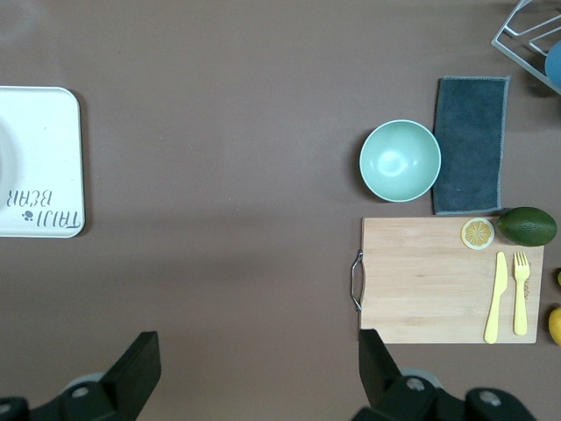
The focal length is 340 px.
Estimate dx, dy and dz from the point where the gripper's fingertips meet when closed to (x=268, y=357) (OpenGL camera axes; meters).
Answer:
(-0.015, -0.216, -0.477)

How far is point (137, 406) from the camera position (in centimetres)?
12.5

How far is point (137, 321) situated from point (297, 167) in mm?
413

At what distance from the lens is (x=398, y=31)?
1.878ft

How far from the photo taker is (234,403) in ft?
2.143

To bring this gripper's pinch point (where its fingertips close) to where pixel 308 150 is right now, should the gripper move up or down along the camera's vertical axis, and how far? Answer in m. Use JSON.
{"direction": "up", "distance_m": 0.168}

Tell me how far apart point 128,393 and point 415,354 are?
2.080 ft

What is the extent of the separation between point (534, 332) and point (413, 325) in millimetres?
228

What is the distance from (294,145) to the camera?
59.6 cm

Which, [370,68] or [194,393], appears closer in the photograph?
[370,68]

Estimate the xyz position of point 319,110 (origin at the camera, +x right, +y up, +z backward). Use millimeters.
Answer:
(64, 177, -588)

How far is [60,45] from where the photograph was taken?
576 mm

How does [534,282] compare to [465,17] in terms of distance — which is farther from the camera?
[534,282]

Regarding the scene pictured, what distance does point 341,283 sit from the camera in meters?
0.623

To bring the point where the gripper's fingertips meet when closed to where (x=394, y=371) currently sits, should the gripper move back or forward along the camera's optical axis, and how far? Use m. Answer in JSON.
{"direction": "back", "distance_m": 0.049}

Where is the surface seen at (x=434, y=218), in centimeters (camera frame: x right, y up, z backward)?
(27.0, -1.2, -60.0)

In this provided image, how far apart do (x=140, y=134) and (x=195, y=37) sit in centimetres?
19.2

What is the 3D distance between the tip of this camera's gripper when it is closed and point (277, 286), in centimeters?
46.7

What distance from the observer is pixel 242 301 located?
2.060 feet

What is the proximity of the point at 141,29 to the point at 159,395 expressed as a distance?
2.200 ft

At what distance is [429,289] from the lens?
61.5cm

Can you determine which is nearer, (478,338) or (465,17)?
(465,17)

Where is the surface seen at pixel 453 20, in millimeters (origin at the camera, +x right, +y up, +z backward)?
(291, 325, -571)

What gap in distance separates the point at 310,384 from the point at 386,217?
35.0cm

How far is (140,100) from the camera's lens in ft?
1.925
